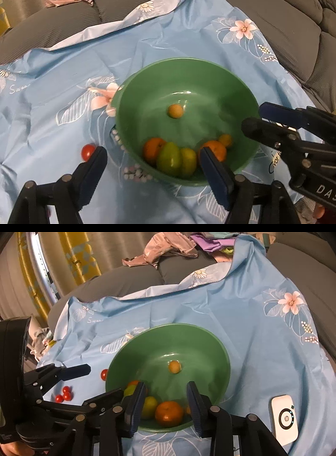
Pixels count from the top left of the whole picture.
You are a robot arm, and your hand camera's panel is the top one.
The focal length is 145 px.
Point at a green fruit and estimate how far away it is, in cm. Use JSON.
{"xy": [168, 156], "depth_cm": 16.6}
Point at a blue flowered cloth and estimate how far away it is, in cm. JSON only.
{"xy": [48, 97], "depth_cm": 29.7}
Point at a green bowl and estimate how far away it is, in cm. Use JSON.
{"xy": [130, 97], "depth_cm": 21.7}
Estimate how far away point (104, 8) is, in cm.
41.2
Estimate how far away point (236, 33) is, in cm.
44.8
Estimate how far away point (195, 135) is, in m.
0.237
